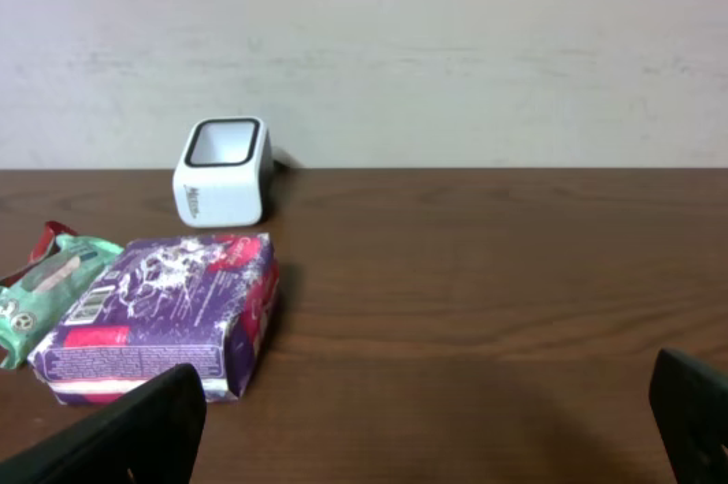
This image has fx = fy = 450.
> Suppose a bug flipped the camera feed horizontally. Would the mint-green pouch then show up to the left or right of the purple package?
right
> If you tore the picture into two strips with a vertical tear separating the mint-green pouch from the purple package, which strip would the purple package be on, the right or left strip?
right
